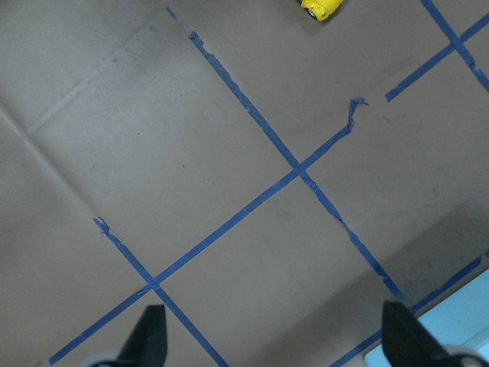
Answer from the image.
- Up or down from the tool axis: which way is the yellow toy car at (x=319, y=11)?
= up
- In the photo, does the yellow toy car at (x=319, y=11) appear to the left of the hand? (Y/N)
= N
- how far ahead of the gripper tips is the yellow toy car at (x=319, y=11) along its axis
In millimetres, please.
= 264
